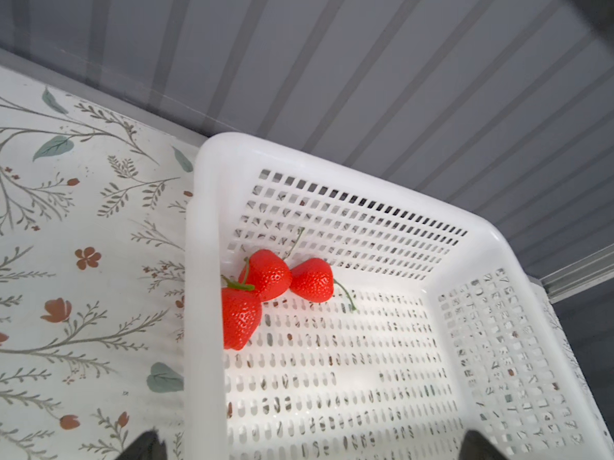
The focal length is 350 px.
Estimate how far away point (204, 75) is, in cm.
34.2
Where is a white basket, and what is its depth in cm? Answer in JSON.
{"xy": [328, 417], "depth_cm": 28.4}
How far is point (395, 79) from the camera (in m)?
0.355
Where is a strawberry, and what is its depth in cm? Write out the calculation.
Pixel: (266, 273)
Endpoints: (248, 260), (285, 291)
Apparent size = √((285 − 248)² + (291 − 260)²) = 48 px
Real size ≈ 3.8 cm
Distance from the camera = focal length × real size ÷ apparent size = 350 × 3.8 ÷ 48 = 27.7 cm
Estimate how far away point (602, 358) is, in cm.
61.6
